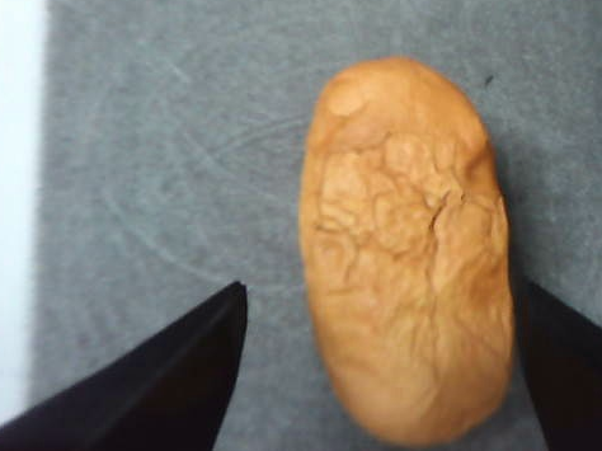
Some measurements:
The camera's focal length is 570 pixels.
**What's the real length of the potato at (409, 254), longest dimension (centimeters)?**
8.6 cm

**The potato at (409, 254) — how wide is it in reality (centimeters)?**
4.6 cm

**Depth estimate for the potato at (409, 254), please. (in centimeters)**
12.2 cm

